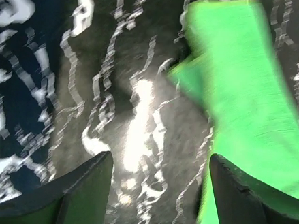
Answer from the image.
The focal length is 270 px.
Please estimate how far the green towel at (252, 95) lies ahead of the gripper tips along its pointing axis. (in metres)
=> 0.124 metres
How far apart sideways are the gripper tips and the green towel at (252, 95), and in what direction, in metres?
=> right 0.094 metres
